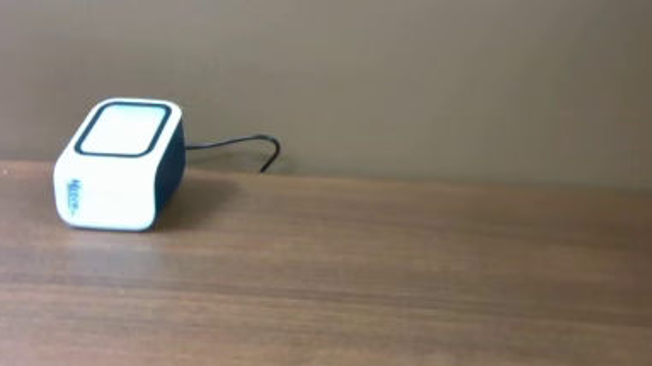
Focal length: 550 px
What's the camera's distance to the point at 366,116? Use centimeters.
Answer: It's about 61.3 centimeters away.
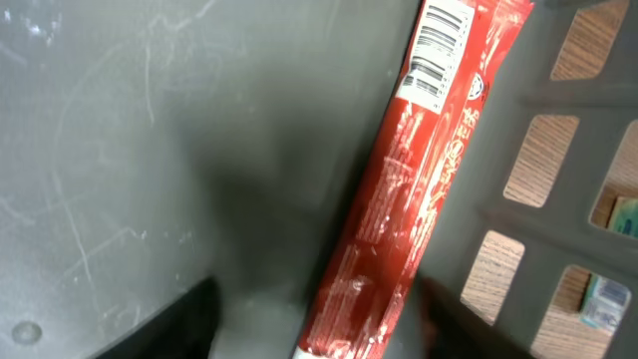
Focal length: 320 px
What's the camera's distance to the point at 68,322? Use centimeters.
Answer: It's about 8.9 centimeters away.
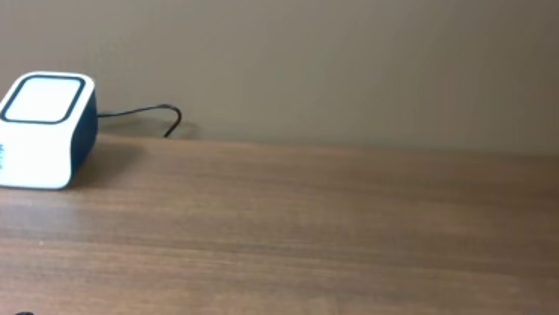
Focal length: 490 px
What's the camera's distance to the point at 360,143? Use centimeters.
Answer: It's about 63.9 centimeters away.
